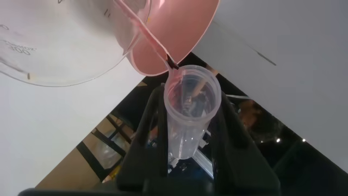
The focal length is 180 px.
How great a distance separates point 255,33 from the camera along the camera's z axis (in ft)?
1.101

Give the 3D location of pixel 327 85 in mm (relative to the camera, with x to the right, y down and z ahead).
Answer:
(268, -25, 302)

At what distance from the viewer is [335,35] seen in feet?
0.745

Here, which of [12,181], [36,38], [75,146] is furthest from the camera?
[75,146]

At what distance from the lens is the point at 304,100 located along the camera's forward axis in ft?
1.264

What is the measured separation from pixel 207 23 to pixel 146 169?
242 mm

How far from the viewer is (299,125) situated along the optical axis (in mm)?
507

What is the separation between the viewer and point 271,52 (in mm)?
345

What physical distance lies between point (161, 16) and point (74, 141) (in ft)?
0.943

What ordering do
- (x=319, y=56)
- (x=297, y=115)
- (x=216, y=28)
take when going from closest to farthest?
1. (x=319, y=56)
2. (x=216, y=28)
3. (x=297, y=115)

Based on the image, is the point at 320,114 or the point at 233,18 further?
the point at 320,114

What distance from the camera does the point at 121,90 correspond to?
35.3 cm

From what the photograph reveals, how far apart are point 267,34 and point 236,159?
1.035 ft

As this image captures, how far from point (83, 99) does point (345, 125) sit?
0.499 m

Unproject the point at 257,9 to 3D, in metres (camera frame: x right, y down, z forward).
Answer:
(0.139, -0.149, 0.288)

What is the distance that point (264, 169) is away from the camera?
70 mm

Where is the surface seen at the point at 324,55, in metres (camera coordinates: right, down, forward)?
(0.228, -0.066, 0.262)

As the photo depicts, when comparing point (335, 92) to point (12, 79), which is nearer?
point (12, 79)

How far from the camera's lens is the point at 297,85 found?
1.208ft

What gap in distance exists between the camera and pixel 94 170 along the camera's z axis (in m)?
0.823

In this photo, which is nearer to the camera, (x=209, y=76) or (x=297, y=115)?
(x=209, y=76)

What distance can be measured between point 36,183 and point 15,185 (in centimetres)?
4.4

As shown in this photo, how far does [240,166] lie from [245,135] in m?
0.018
